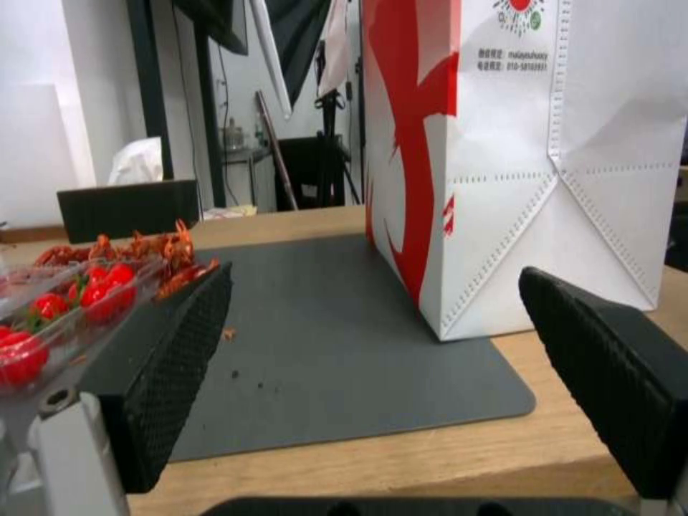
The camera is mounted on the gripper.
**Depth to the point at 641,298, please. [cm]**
28.8 cm or so.

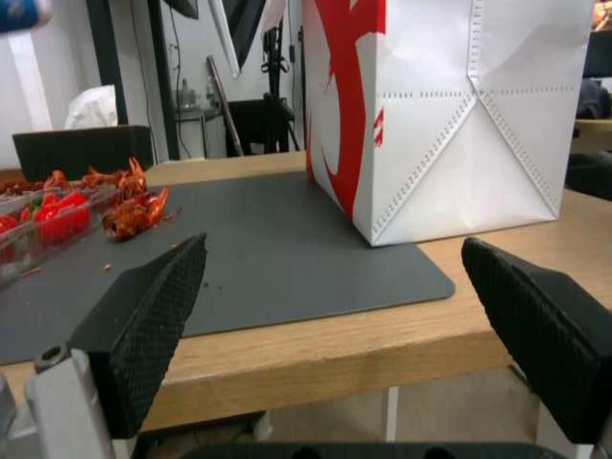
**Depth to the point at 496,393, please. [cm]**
116.6 cm or so.

